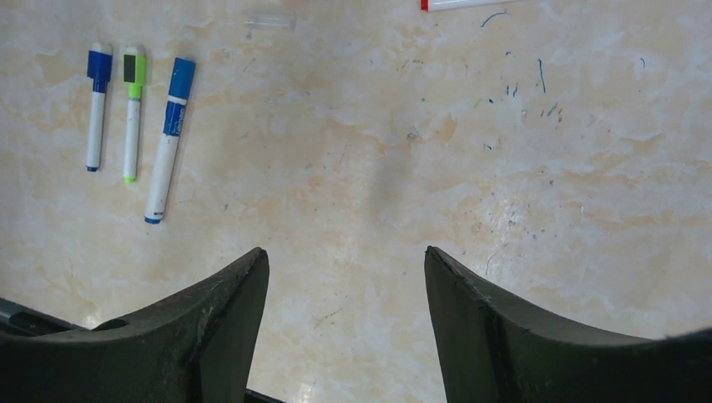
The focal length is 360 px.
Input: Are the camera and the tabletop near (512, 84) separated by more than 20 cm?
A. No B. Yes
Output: B
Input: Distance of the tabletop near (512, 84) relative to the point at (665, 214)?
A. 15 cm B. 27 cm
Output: A
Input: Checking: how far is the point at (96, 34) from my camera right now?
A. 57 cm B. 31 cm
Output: B
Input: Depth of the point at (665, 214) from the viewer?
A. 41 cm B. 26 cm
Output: B
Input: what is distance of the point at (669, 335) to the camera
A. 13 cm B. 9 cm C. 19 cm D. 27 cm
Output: D
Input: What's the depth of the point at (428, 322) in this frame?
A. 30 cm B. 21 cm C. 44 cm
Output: A
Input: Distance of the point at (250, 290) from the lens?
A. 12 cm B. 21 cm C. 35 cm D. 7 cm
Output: A
